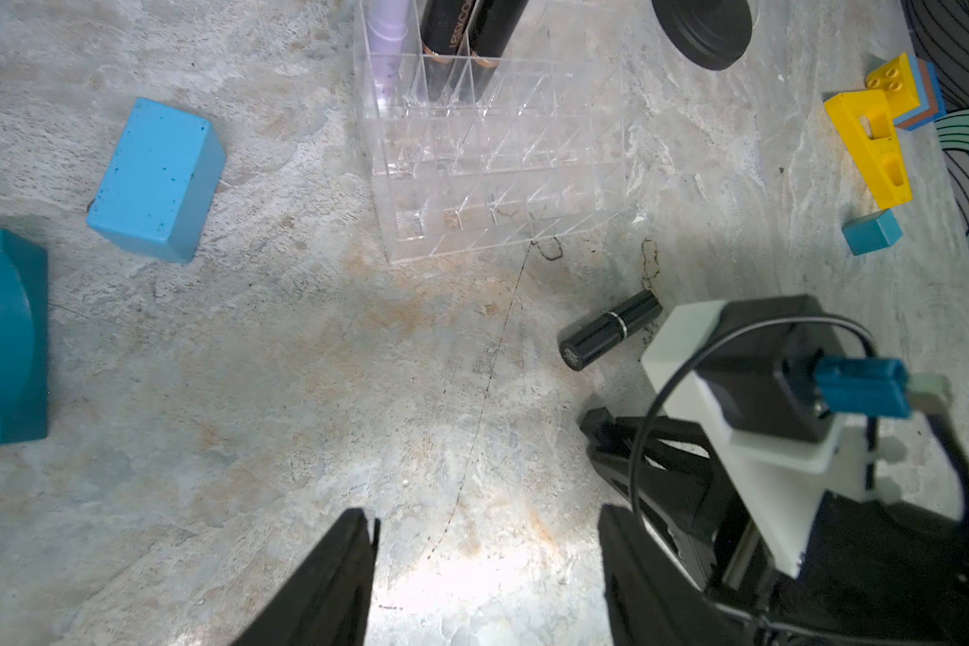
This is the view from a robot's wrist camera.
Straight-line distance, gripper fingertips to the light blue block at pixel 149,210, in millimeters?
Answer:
174
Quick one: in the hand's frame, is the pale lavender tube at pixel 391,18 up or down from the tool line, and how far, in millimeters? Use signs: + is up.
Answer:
115
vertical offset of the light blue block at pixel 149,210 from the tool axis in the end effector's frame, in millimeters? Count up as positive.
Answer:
50
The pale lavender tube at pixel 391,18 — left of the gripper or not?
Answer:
Yep.
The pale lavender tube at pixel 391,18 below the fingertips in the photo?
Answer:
Nope.
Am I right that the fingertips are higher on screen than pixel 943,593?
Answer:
Yep.
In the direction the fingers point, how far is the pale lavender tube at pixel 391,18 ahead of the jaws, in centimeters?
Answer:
13.1
